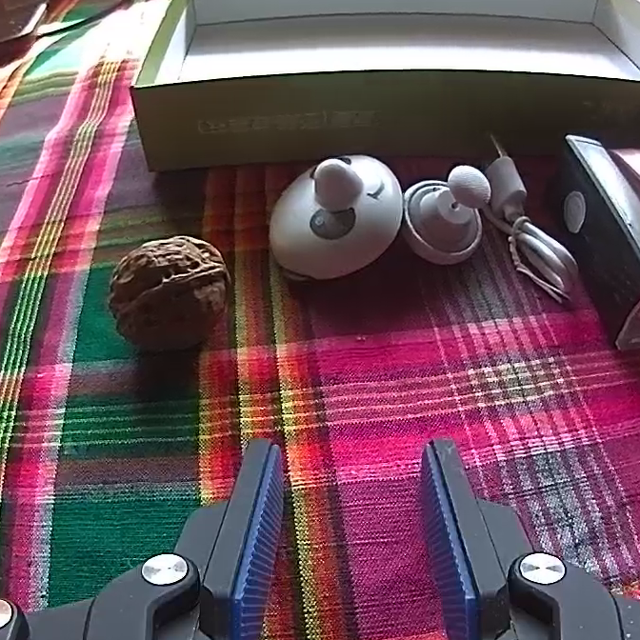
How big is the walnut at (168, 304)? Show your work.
Physical size ≈ 2.9 cm
Endpoints: (168, 236), (168, 353)
Size in pixels = 353 - 236 = 117 px
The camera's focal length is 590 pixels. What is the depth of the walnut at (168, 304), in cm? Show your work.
Distance from the camera = focal length · physical size / size in pixels = 590 · 2.9 / 117 = 14.6 cm
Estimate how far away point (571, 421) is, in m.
0.135
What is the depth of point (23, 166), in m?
0.212
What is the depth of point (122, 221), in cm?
18.5
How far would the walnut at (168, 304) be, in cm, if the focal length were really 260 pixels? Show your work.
Distance from the camera = focal length · physical size / size in pixels = 260 · 2.9 / 117 = 6.4 cm
